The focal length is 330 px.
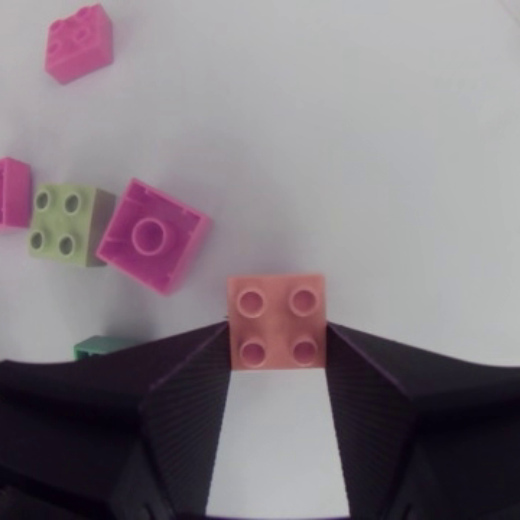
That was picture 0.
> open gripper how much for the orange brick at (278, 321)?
0.030 meters.
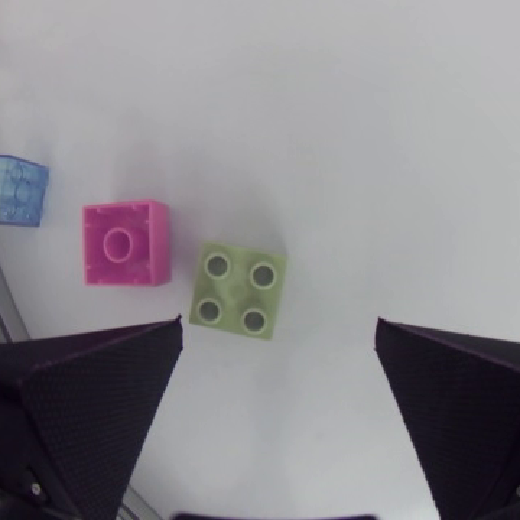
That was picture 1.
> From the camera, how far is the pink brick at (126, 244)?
0.115 meters.
